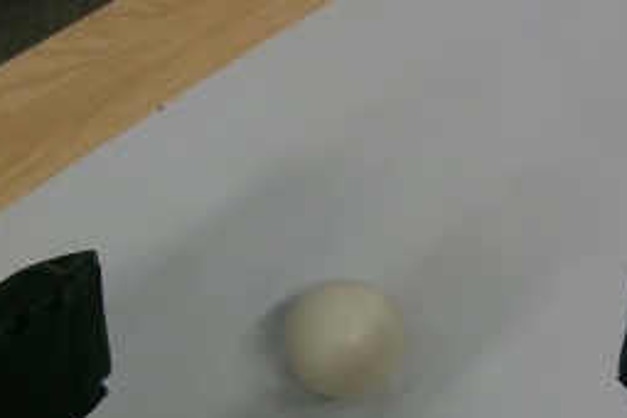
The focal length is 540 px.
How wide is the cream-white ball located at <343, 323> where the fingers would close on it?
The cream-white ball located at <343, 323> measures 0.038 m across.

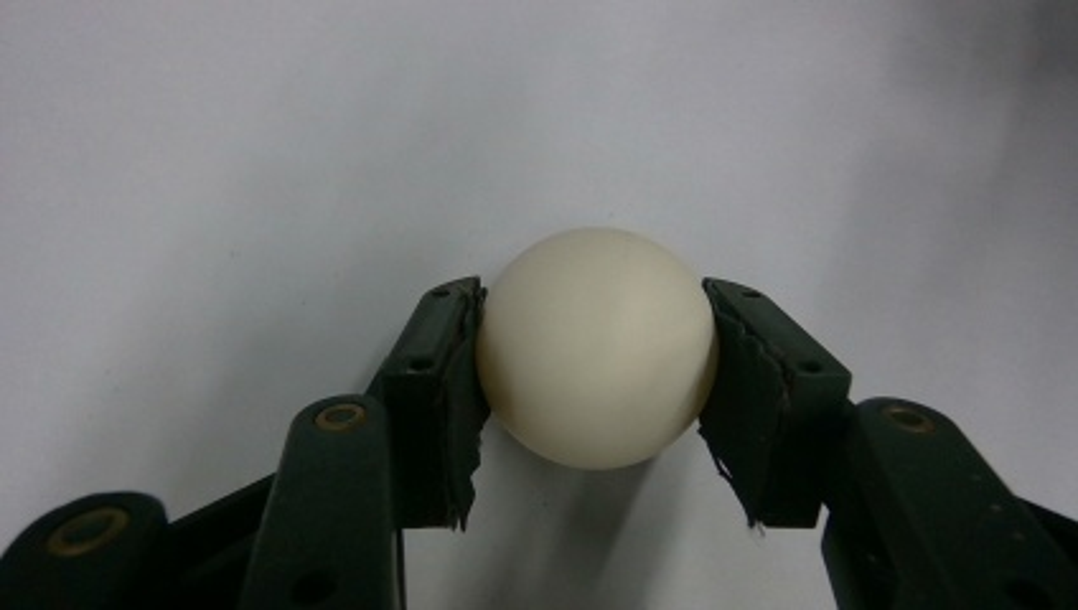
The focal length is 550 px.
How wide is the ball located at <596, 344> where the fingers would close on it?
The ball located at <596, 344> measures 0.035 m across.

